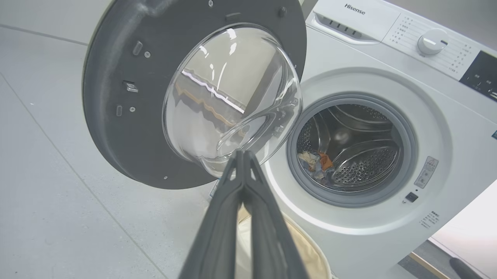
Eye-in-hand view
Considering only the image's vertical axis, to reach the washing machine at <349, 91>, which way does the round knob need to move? Down.
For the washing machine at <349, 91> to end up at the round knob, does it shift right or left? Right.
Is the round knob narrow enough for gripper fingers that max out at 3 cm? No.
